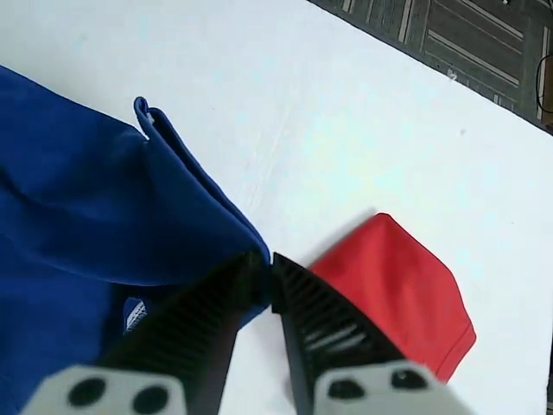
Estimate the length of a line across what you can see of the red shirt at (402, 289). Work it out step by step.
Physical size: about 14.9 cm
Edge pixels: (344, 237), (469, 349)
Size in pixels = sqrt((469 - 344)^2 + (349 - 237)^2) = 168 px
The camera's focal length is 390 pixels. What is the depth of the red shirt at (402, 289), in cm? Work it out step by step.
Depth = focal length * physical size / size in pixels = 390 * 14.9 / 168 = 34.6 cm
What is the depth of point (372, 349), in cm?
8.9
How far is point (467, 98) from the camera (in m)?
0.46
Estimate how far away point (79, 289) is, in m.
0.27
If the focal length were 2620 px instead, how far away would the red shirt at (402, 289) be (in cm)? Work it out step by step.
Depth = focal length * physical size / size in pixels = 2620 * 14.9 / 168 = 232.4 cm
